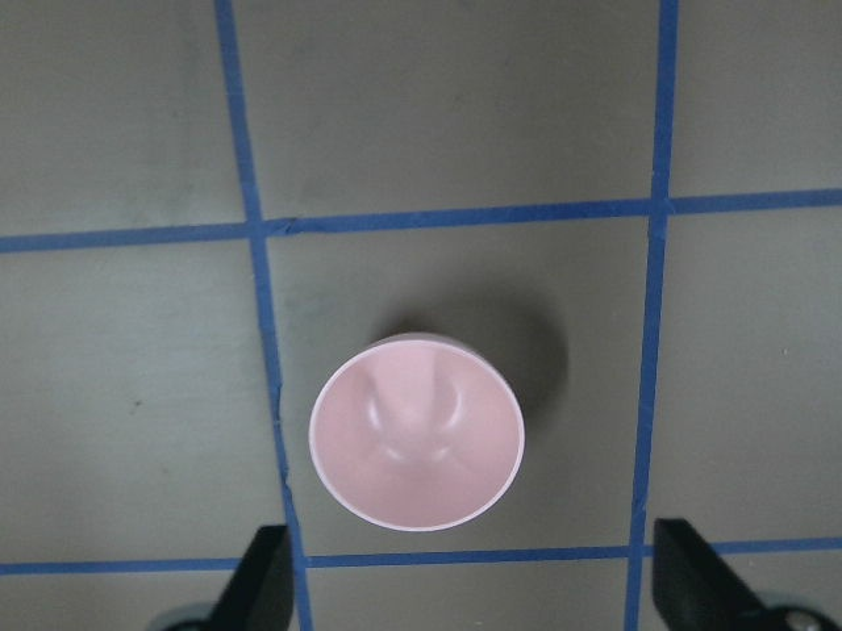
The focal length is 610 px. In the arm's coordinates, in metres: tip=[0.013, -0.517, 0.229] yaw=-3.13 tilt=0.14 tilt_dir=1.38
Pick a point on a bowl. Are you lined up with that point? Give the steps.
Bowl: pixel (416, 423)
Spot straight below the gripper: (456, 343)
Offset right in the image ≈ -0.026 m
Offset up in the image ≈ -0.067 m
Image right, in the arm's axes = (cos(yaw), sin(yaw)) = (cos(-3.13), sin(-3.13)) = (-1.000, -0.012)
Image up, in the arm's axes = (-sin(yaw), cos(yaw)) = (0.012, -1.000)
Move = offset right × image right + offset up × image up = -0.026 × (-1.000, -0.012) + (-0.067) × (0.012, -1.000) = (0.025, 0.067) m
New position = tip + move = (0.013, -0.517) + (0.025, 0.067) = (0.038, -0.450) m
Length of the move = √(0.025² + 0.067²) = 0.072 m
Lined up (within 0.02 m)? 0.072 ≥ 0.02, so no
